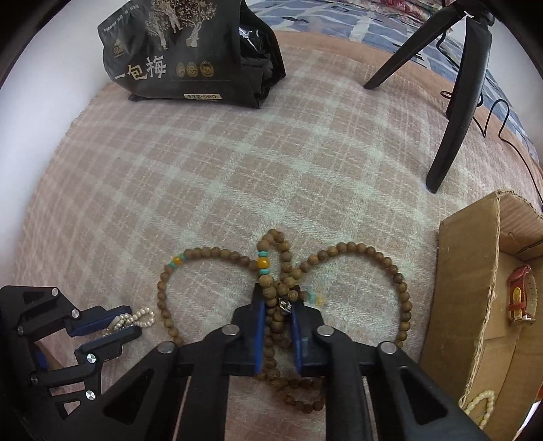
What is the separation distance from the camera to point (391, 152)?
0.141 m

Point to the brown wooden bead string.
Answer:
[387,262]

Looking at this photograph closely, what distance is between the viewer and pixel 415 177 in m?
0.134

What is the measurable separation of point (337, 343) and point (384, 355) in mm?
20

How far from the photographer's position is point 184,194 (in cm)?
14.5

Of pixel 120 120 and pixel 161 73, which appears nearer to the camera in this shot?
pixel 161 73

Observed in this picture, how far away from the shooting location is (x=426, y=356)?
0.087m

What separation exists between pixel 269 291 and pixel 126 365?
13.8 cm

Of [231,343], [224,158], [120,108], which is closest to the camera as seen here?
[231,343]

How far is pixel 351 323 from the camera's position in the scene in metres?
0.110

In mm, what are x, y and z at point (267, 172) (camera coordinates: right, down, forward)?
(-3, -44, 143)

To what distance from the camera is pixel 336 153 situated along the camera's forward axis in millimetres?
143

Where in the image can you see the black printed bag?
(176, 51)

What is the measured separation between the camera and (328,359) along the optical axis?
6.6 centimetres

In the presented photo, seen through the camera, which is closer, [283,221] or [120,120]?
[283,221]

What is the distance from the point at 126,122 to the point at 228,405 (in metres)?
0.311

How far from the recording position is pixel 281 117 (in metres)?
0.159

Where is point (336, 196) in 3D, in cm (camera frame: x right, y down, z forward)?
(4.3, -2.6, 13.3)

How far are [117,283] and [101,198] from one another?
9.3 centimetres
